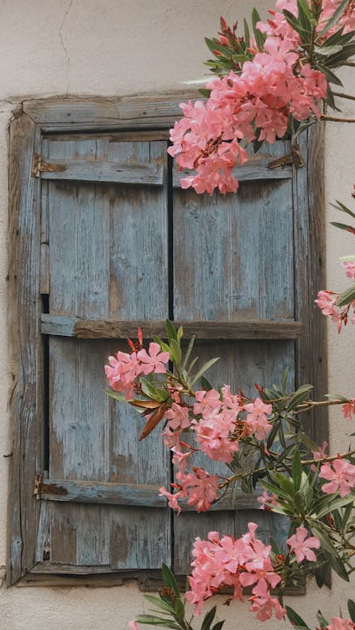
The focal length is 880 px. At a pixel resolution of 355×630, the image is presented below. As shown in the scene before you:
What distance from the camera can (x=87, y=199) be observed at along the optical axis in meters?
3.71

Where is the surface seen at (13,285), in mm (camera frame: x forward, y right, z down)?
(3707, -691, -125)

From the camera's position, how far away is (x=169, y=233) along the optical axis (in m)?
3.70

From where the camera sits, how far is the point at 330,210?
3.66 metres

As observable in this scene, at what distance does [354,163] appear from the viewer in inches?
145

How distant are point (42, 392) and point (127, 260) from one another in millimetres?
654

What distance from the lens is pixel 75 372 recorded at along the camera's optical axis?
3673 millimetres

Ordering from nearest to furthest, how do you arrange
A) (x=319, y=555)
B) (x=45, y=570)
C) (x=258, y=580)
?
(x=258, y=580)
(x=319, y=555)
(x=45, y=570)

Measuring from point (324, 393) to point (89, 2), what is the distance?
76.4 inches

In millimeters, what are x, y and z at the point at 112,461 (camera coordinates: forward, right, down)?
(3629, -266, 602)

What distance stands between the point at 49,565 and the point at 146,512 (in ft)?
1.51

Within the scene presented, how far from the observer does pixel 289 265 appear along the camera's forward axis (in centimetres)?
363

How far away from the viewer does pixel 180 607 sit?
2599 mm

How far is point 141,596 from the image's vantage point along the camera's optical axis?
3.60 m

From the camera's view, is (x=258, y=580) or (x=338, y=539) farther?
(x=338, y=539)

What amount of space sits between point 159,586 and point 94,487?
477mm

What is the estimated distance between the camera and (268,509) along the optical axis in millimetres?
3477

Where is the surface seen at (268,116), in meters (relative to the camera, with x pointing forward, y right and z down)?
(2.24, 0.23, -0.50)

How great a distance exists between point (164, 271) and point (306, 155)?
0.76 m

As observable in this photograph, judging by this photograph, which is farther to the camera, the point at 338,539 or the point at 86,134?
the point at 86,134

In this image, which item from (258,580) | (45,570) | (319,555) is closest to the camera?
(258,580)

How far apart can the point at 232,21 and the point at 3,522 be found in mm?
2311

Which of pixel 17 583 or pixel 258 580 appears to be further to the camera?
pixel 17 583
